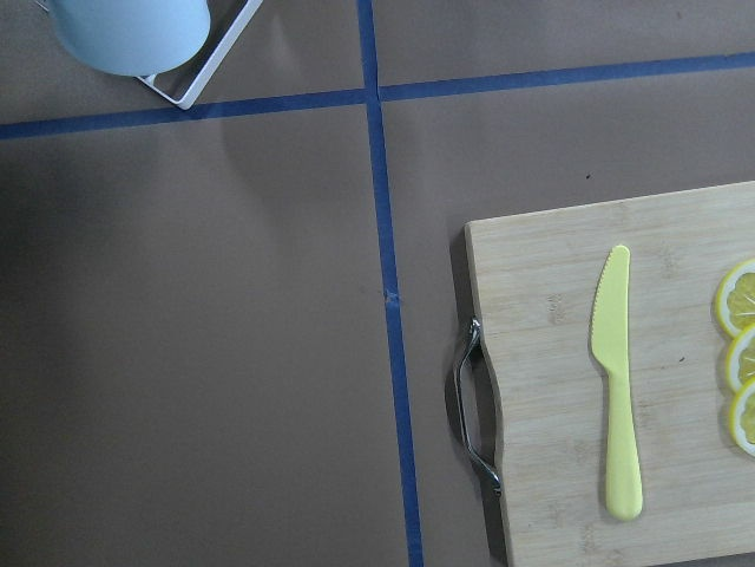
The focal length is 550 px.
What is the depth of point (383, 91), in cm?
36.3
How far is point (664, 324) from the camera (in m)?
0.353
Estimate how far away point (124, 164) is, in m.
0.364
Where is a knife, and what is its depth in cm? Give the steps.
Position in the image: (609, 336)
Opposite edges: (607, 256), (621, 520)
Size in pixels = √((621 − 607)² + (520 − 256)²) = 264 px
True size ≈ 17.2 cm
Depth = focal length × true size ÷ size in pixels = 550 × 17.2 ÷ 264 = 35.8 cm
